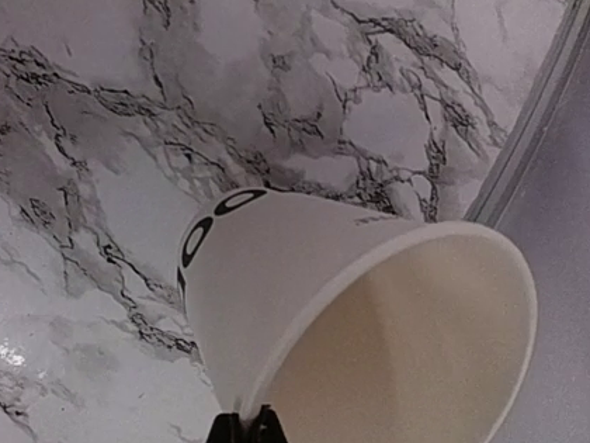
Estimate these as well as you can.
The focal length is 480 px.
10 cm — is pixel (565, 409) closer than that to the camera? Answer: no
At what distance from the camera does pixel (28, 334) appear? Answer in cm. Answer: 20.1
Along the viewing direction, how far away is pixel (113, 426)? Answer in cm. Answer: 22.8
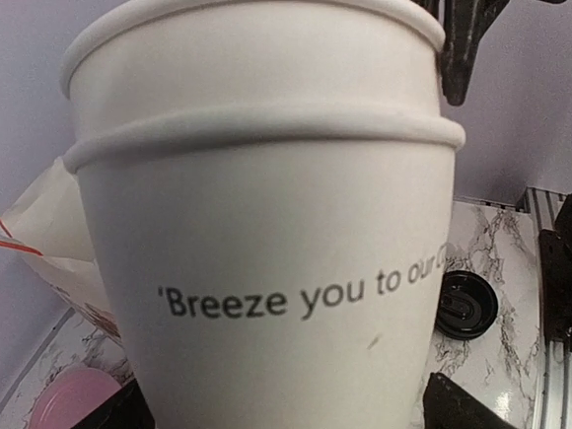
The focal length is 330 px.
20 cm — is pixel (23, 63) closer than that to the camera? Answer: no
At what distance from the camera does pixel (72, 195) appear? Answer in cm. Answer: 33.2
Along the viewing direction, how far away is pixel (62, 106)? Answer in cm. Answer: 47.0
